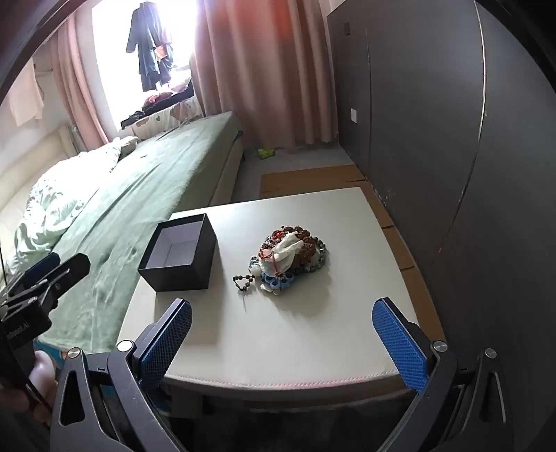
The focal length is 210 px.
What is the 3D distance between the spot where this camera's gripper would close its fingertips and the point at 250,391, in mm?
153

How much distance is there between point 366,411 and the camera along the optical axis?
1.409ft

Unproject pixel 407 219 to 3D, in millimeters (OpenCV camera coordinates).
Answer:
(546, -83, 812)

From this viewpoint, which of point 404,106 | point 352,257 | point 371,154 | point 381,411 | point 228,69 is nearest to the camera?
point 352,257

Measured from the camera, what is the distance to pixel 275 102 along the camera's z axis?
1.374 metres

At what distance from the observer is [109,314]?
0.285 metres

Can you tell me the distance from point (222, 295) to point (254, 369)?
0.121 m

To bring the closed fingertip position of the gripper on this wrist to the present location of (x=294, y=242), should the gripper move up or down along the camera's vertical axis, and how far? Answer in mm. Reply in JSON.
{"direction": "up", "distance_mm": 32}

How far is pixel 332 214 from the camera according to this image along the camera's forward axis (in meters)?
0.383

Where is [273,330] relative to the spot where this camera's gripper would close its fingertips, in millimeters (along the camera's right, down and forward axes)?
(-10, 76, 120)

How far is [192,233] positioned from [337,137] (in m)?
1.698

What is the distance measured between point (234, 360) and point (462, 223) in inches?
25.62

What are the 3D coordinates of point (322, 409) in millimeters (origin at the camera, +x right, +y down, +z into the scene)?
(119, 490, 466)

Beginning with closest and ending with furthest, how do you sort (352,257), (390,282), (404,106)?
(390,282) → (352,257) → (404,106)

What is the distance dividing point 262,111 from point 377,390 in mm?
1729

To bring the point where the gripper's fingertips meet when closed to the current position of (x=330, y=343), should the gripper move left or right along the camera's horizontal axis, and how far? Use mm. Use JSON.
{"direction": "right", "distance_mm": 57}

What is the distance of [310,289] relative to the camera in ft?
0.932

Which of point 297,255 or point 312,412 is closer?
point 297,255

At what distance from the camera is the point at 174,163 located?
77.1 cm

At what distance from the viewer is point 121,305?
0.299 m

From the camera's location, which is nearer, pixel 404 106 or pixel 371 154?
pixel 404 106

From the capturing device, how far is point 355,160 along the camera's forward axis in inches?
54.43

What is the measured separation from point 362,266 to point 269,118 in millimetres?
1563

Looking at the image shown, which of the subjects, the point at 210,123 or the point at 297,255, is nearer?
the point at 297,255

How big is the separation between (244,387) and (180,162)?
0.832m

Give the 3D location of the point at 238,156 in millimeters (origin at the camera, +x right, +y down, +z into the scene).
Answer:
(-298, -588, 1425)

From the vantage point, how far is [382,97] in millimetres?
755
